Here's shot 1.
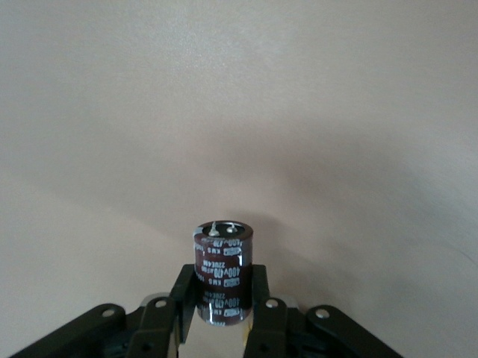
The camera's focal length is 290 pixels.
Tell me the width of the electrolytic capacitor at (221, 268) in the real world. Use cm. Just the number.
2.8
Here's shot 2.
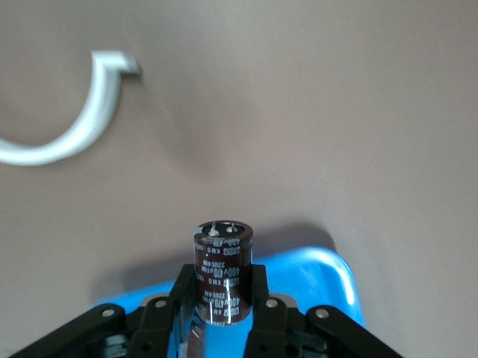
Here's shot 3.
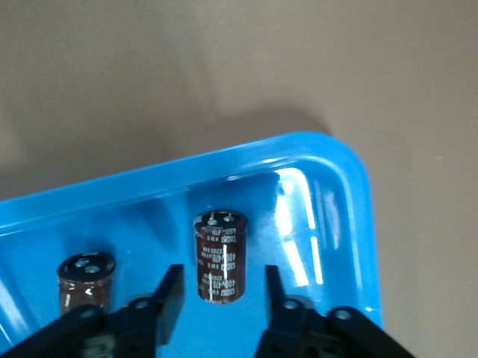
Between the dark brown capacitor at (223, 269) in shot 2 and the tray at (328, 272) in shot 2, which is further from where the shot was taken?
tray
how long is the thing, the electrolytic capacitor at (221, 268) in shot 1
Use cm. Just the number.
5.1
